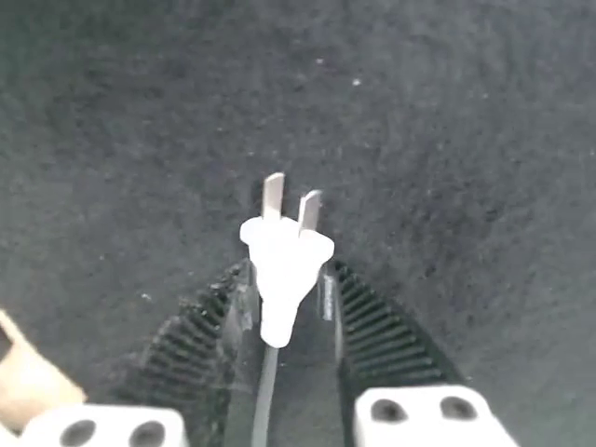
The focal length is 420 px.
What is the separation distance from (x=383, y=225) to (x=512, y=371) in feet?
0.268

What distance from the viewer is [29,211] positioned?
4.40 inches

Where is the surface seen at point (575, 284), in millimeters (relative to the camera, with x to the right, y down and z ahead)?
(94, 22, 142)

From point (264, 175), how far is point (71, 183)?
5.0 cm

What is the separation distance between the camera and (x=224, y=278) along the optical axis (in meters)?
0.118

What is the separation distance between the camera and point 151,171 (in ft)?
0.365

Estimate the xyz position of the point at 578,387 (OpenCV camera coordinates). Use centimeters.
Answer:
(11.1, 6.6, 16.4)

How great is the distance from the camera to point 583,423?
17.4 centimetres

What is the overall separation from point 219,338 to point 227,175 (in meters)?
0.043

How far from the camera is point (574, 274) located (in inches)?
5.50

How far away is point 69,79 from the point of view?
0.100 m

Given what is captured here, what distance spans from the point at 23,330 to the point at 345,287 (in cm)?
9.6

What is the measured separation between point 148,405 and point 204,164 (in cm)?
5.9

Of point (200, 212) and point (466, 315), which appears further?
point (466, 315)

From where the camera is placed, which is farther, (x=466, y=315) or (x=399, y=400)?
(x=466, y=315)

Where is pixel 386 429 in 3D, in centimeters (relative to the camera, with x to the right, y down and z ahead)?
(1.6, 3.6, 7.2)

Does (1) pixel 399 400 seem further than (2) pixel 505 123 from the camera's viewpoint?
No

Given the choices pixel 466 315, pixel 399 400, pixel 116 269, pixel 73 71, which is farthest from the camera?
pixel 466 315

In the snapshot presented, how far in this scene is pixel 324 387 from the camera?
14.8 centimetres

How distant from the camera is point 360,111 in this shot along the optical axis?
0.111m

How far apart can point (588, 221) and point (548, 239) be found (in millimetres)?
13

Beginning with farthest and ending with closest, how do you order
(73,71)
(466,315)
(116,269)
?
(466,315) → (116,269) → (73,71)

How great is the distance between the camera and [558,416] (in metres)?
0.170
